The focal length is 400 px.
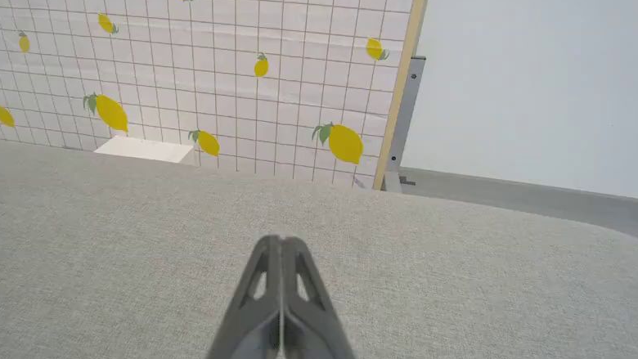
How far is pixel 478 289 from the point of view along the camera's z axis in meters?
0.326

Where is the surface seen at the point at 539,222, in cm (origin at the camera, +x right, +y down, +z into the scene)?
(22.8, 4.5, 44.4)

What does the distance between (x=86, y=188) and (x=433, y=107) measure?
90.4 centimetres

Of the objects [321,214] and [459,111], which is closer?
[321,214]

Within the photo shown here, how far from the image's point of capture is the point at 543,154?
1125mm

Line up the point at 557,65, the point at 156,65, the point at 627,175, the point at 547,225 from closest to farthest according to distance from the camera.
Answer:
the point at 547,225
the point at 156,65
the point at 557,65
the point at 627,175

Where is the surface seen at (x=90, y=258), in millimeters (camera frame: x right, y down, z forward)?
(-180, 62, 293)

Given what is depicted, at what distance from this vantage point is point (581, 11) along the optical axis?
959 mm

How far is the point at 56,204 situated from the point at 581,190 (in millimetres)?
1250

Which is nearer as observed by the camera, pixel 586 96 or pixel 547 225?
pixel 547 225

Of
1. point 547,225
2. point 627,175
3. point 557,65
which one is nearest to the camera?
point 547,225

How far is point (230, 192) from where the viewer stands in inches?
16.10

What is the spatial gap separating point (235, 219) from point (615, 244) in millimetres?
377

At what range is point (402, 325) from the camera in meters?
0.277

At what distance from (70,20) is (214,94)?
36.8 cm

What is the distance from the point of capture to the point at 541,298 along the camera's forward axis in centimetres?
32.7

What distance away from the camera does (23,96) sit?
97.5 cm

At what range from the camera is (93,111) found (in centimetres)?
97.9

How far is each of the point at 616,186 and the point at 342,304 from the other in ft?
3.778

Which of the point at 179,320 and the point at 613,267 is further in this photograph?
the point at 613,267

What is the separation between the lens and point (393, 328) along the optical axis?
0.900 feet

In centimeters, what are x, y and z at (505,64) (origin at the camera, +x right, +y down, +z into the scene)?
(43.5, -27.0, 102.6)

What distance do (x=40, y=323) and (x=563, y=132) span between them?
1186 millimetres
